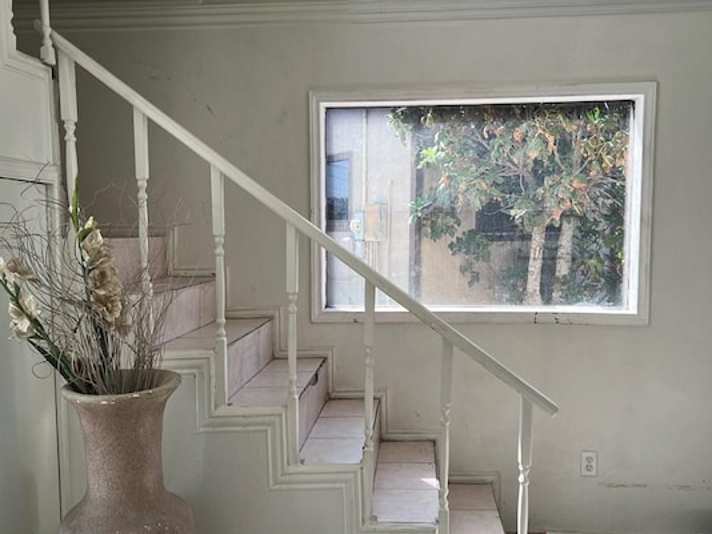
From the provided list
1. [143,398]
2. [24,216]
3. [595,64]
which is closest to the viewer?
[143,398]

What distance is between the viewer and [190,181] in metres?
2.63

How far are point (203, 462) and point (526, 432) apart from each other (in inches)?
39.9

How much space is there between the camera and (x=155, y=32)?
2.60 m

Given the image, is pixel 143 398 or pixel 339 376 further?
pixel 339 376

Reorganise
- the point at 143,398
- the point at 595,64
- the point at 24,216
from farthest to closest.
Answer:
the point at 595,64 > the point at 24,216 > the point at 143,398

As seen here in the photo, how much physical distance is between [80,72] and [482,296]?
223 cm

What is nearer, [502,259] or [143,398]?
[143,398]

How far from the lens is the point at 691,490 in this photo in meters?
2.52

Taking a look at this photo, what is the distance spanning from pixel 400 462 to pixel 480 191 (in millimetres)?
1323

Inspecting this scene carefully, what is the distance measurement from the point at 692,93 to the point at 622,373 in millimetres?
1308

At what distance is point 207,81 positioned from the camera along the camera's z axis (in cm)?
260

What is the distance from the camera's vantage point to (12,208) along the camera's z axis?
5.05ft

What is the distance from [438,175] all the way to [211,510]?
1772mm

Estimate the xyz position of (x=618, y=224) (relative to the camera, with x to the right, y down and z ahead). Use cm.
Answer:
(125, -20, 258)

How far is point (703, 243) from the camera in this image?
97.0 inches

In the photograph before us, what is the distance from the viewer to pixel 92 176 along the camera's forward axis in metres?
2.65

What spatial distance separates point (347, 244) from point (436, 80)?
879 mm

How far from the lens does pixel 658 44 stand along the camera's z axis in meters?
2.44

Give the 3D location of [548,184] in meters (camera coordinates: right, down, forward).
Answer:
(0.93, -0.40, 2.60)

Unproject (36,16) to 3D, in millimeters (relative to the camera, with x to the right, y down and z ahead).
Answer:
(-1534, -1204, 2612)

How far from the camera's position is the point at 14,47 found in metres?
1.54
